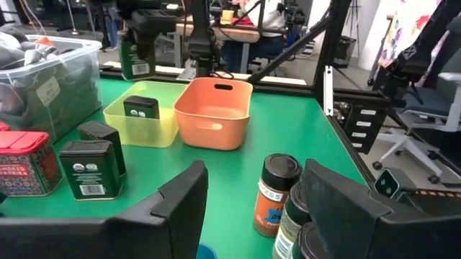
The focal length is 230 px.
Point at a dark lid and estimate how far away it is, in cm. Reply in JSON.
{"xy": [282, 168], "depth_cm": 26.4}
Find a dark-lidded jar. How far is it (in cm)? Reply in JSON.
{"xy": [295, 214], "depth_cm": 22.1}
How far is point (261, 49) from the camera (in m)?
2.268
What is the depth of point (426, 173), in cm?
195.1
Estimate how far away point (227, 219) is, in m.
0.330
